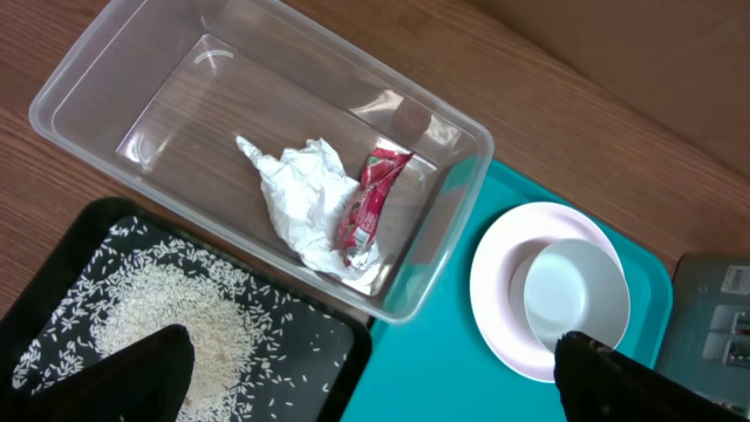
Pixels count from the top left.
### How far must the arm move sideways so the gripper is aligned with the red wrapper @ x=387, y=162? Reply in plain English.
The horizontal offset in the image from the tool tip to the red wrapper @ x=387, y=162 is 10 mm right.

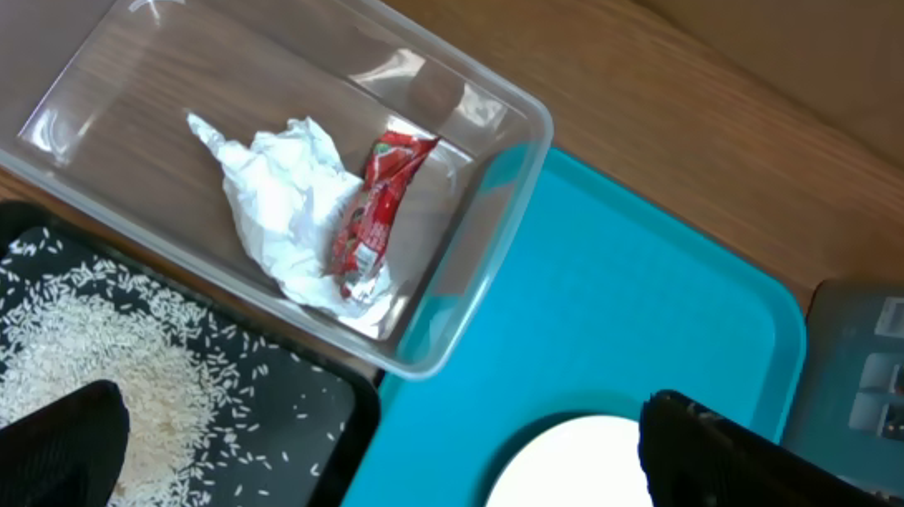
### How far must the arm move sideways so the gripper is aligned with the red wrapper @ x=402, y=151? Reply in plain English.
The horizontal offset in the image from the tool tip to the red wrapper @ x=402, y=151 is 10 mm right.

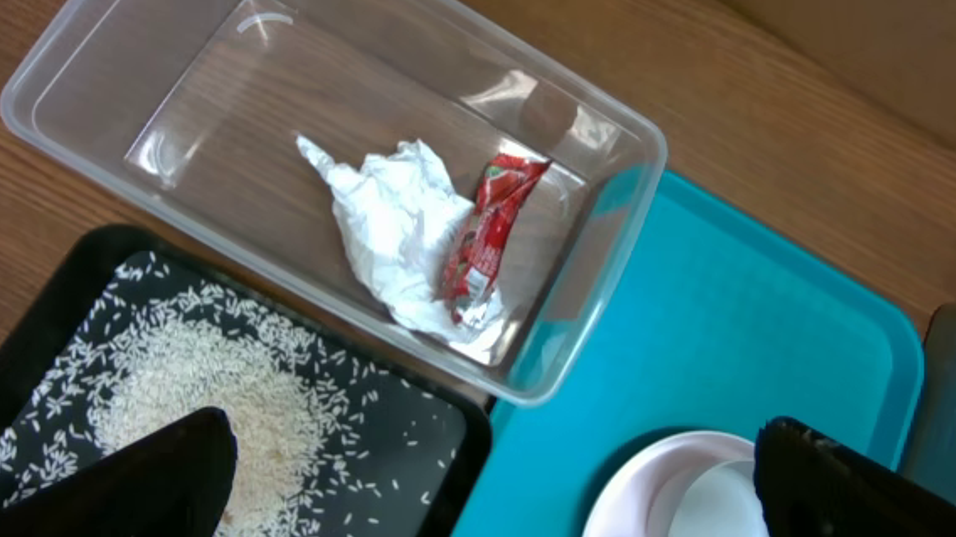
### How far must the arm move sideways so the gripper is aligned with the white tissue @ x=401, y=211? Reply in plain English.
The horizontal offset in the image from the tool tip to the white tissue @ x=401, y=211 is 62 mm left.

